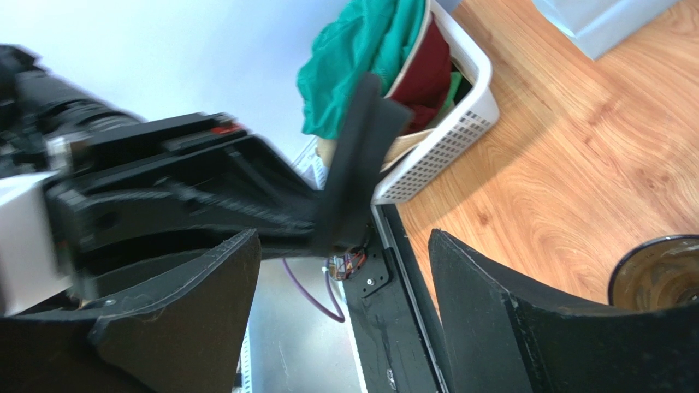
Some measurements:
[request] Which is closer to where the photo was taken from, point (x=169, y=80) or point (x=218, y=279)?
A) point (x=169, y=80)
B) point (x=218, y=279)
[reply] B) point (x=218, y=279)
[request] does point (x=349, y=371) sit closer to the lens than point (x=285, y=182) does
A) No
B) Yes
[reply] A) No
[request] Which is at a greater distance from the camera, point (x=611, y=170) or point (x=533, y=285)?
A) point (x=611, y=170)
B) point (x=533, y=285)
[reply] A) point (x=611, y=170)
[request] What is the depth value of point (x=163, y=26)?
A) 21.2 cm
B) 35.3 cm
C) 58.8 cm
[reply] C) 58.8 cm
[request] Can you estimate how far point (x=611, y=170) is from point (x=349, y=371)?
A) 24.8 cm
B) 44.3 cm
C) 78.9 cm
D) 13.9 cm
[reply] B) 44.3 cm
